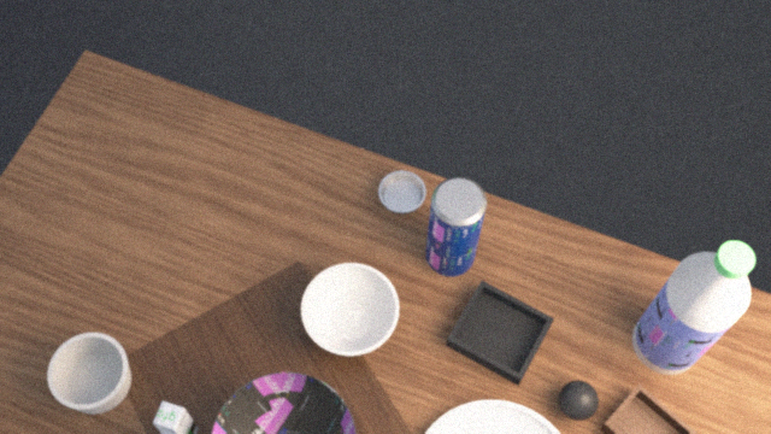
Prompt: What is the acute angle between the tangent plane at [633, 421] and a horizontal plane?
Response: 0 degrees

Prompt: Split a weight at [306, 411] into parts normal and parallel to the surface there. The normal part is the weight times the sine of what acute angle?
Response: 43 degrees

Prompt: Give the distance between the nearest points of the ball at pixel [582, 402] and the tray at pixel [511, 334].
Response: 1.5 in

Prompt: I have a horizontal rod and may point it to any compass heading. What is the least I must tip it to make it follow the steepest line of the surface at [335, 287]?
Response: 52 degrees

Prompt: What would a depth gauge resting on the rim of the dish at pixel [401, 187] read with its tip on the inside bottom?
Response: 0.4 in

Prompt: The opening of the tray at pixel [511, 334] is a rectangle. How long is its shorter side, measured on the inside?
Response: 2.6 in

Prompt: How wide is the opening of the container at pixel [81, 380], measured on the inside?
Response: 2.7 in

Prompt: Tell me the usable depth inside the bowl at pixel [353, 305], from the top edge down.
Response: 1.5 in

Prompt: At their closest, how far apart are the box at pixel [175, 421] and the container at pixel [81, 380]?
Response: 2.2 in

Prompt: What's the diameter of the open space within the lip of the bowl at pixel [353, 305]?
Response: 3.6 in

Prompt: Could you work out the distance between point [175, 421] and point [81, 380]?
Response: 5.9 in

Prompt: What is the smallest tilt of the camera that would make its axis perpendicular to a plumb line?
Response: 64 degrees

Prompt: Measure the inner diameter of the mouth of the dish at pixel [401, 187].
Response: 1.9 in

